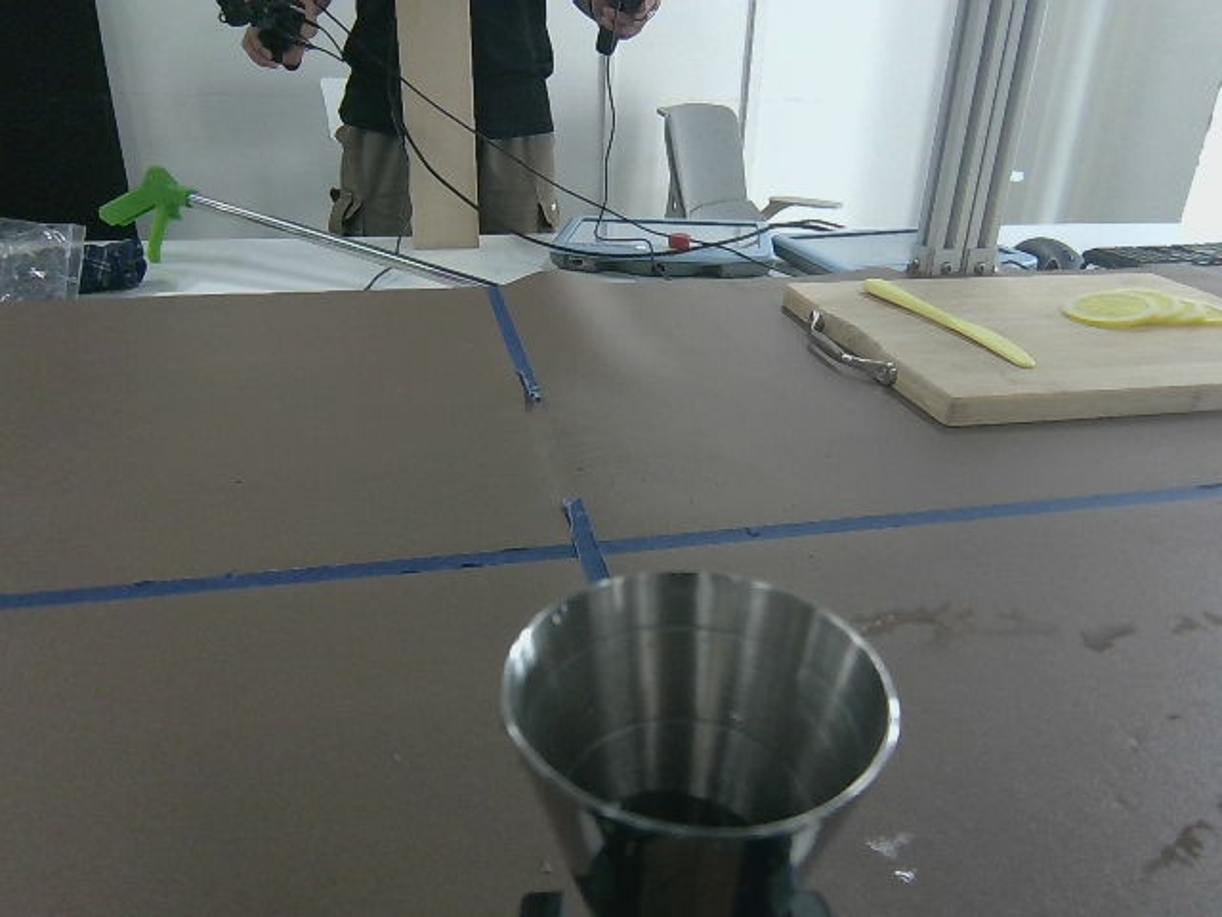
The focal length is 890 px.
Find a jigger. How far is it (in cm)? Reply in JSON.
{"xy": [701, 709], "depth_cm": 18.1}
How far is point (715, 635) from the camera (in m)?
0.179
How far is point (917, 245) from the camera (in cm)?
75.9
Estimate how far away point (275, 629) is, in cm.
30.8
